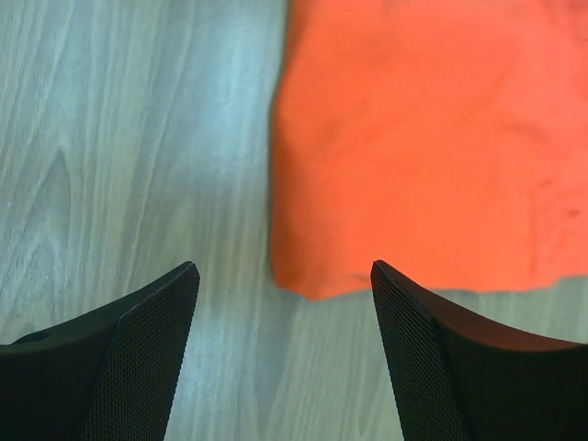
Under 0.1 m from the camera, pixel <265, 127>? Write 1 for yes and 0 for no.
0
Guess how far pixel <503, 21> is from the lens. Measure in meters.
approximately 0.266 m
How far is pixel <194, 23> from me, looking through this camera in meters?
approximately 0.199 m
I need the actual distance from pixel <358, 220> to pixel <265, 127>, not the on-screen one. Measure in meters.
approximately 0.081 m
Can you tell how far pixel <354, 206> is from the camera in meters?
approximately 0.227 m
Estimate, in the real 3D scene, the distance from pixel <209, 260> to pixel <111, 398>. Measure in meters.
approximately 0.131 m
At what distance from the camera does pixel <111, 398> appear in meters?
approximately 0.081 m
